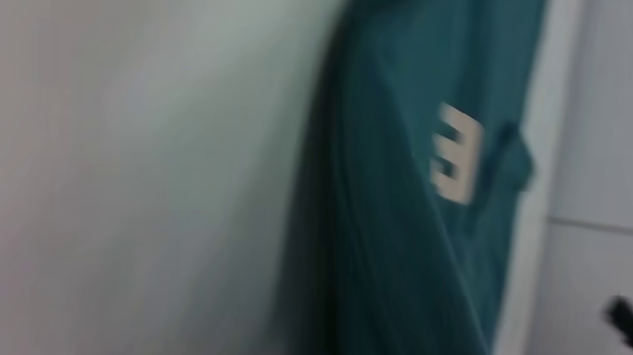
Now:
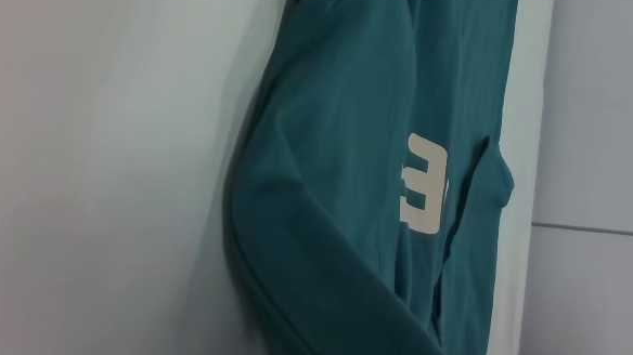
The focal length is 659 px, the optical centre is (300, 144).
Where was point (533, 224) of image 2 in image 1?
[549, 219]
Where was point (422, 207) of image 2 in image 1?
[450, 175]
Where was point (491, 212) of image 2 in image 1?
[511, 195]
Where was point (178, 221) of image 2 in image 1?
[246, 141]
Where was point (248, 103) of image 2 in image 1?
[310, 43]
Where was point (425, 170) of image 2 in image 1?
[457, 141]
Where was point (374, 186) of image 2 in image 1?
[414, 142]
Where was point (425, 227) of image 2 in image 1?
[452, 195]
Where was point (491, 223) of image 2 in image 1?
[511, 207]
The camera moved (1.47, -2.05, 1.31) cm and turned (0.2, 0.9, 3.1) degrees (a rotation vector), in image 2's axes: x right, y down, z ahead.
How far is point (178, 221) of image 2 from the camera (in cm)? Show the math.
In image 1: (246, 141)
Lens distortion: small
Corrected for the turn = (246, 141) rotated by (-0.2, -0.9, -3.1) degrees = (236, 147)
Parallax in y = 147 - 221 = -74 px
Pixels from centre = 147 - 144 = 3 px
Depth = (focal length · move down - pixels from centre · move ahead) / parallax = (659 · (-2.05) - 3 · 1.31) / (-74) = (-1350.95 - 3.93) / (-74) = -1354.88 / (-74) = 18.3 cm
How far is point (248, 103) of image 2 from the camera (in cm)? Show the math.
In image 1: (310, 43)
Lens distortion: small
Corrected for the turn = (310, 43) rotated by (-0.2, -0.9, -3.1) degrees = (294, 45)
Parallax in y = 45 - 103 = -58 px
Pixels from centre = 45 - 144 = -99 px
Depth = (focal length · move down - pixels from centre · move ahead) / parallax = (659 · (-2.05) - (-99) · 1.31) / (-58) = (-1350.95 - (-129.69)) / (-58) = -1221.26 / (-58) = 21.1 cm
